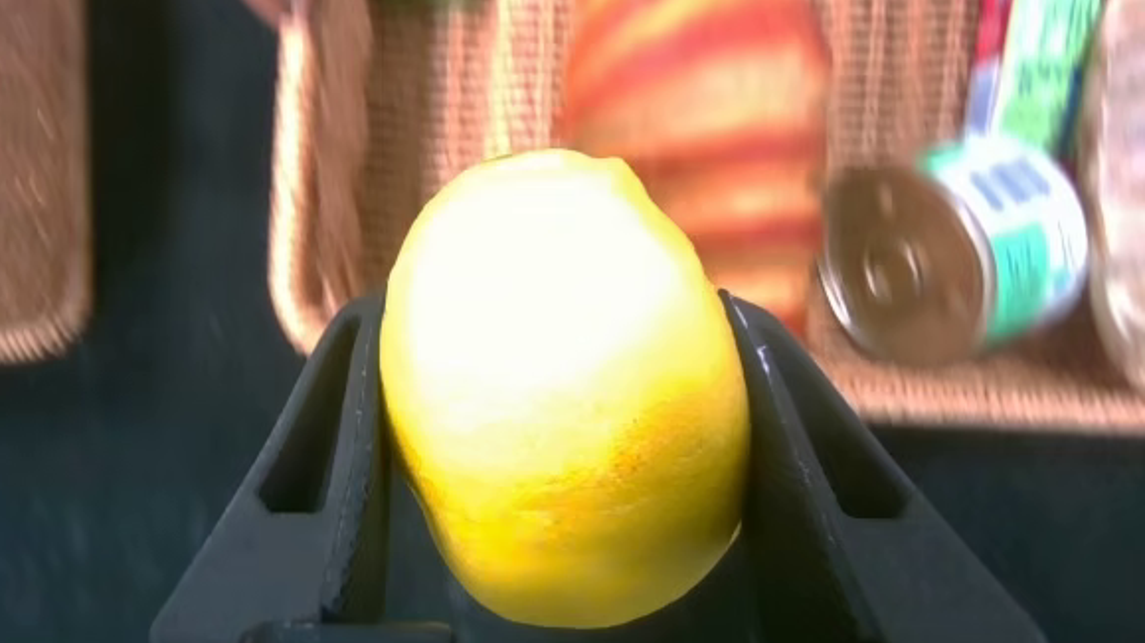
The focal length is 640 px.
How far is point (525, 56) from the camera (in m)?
0.222
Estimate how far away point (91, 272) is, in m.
0.226
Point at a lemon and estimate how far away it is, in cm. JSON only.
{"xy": [566, 404], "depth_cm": 9.5}
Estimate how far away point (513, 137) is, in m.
0.224
